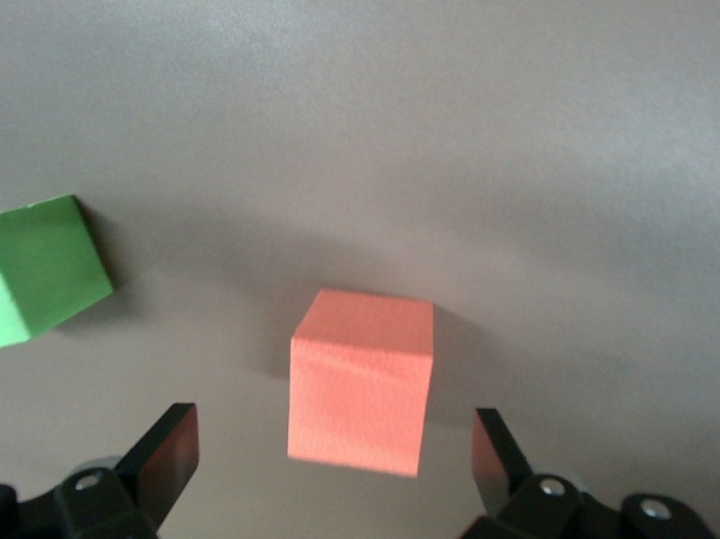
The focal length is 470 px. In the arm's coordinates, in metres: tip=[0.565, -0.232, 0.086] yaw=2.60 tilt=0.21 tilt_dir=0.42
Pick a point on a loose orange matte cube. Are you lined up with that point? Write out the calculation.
Loose orange matte cube: at (362, 384)
Going straight down, the gripper lands at: (350, 383)
Gap right in the picture ≈ 0.006 m
Gap up in the picture ≈ 0.000 m
Picture right, in the arm's axes = (cos(yaw), sin(yaw)) = (cos(2.60), sin(2.60)) = (-0.857, 0.516)
Picture up, in the arm's axes = (-sin(yaw), cos(yaw)) = (-0.516, -0.857)
Move = gap right × picture right + gap up × picture up = 0.006 × (-0.857, 0.516) + 0.000 × (-0.516, -0.857) = (-0.005, 0.003) m
Goal = tip + move = (0.565, -0.232) + (-0.005, 0.003) = (0.560, -0.229) m
Distance to move = √((-0.005)² + 0.003²) = 0.006 m
Lined up (within 0.02 m)? 0.006 < 0.02, so yes
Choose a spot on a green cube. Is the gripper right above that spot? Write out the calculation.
Green cube: at (35, 271)
Going straight down, the gripper lands at: (350, 383)
Gap right in the picture ≈ -0.154 m
Gap up in the picture ≈ 0.040 m
Picture right, in the arm's axes = (cos(yaw), sin(yaw)) = (cos(2.60), sin(2.60)) = (-0.857, 0.516)
Picture up, in the arm's axes = (-sin(yaw), cos(yaw)) = (-0.516, -0.857)
Move = gap right × picture right + gap up × picture up = -0.154 × (-0.857, 0.516) + 0.040 × (-0.516, -0.857) = (0.111, -0.114) m
Goal = tip + move = (0.565, -0.232) + (0.111, -0.114) = (0.676, -0.346) m
Distance to move = √(0.111² + (-0.114)²) = 0.159 m
Lined up (within 0.02 m)? 0.159 ≥ 0.02, so no
